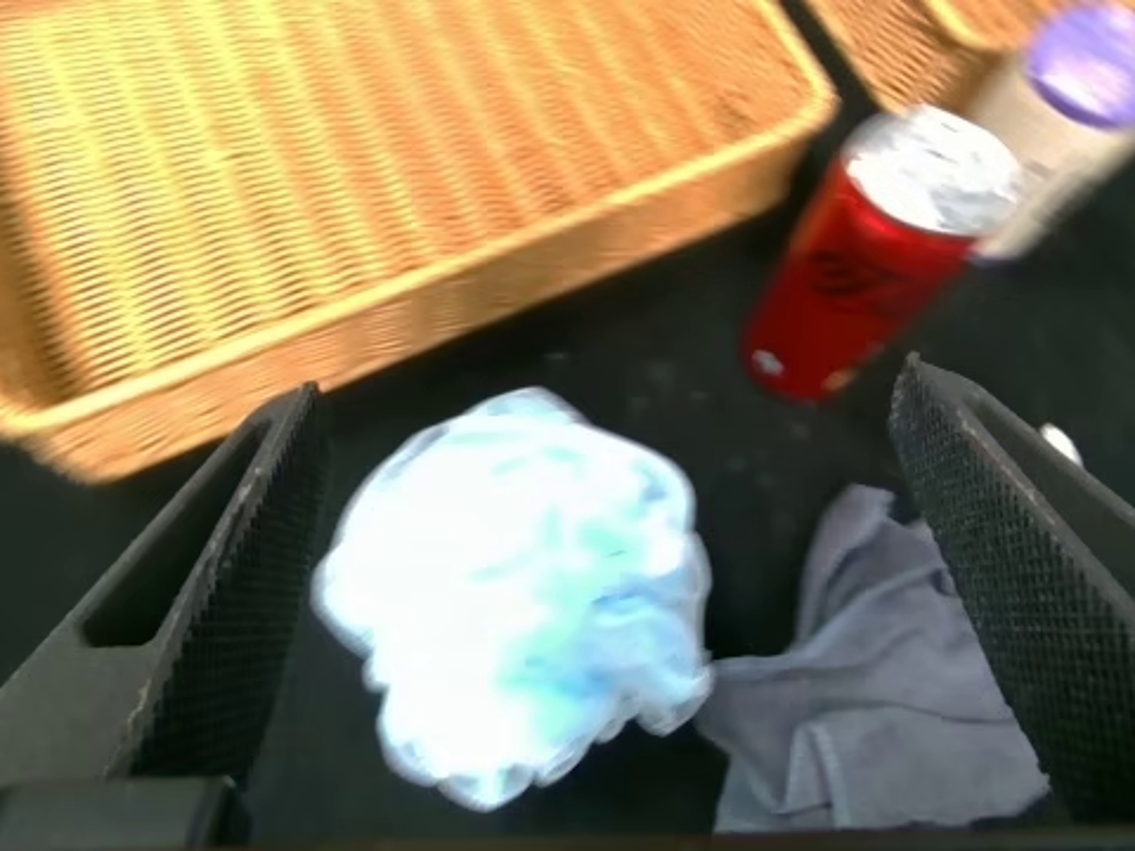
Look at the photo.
Check whether the width of the can seen at <923, 176> is under 2.4 centimeters.
=> no
What's the physical length of the can seen at <923, 176>? I need it in centimeters.
=> 14.3
Between the can seen at <923, 176> and the grey cloth, which is nearer the lens?
=> can
